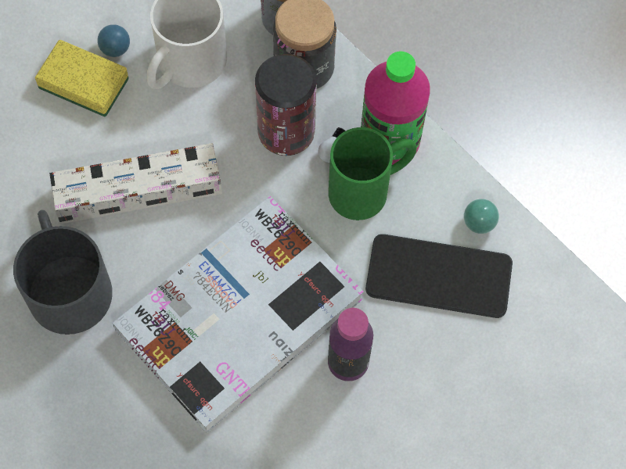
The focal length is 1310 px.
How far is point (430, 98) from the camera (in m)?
2.55
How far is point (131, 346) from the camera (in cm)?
140.7
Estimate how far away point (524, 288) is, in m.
1.44
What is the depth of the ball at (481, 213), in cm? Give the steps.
Physical size: about 3.8 cm
Edges: (481, 198), (481, 233)
Size in pixels = 233 - 198 = 35 px
Depth = focal length * physical size / size in pixels = 1310 * 3.8 / 35 = 142.2 cm
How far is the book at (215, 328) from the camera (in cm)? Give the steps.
Physical size: about 22.5 cm
Edges: (158, 378), (316, 243)
Size in pixels = sqrt((316 - 158)^2 + (378 - 243)^2) = 208 px
Depth = focal length * physical size / size in pixels = 1310 * 22.5 / 208 = 141.7 cm
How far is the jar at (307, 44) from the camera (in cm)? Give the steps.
Physical size: about 6.9 cm
Edges: (273, 44), (335, 44)
Size in pixels = 335 - 273 = 62 px
Depth = focal length * physical size / size in pixels = 1310 * 6.9 / 62 = 145.8 cm
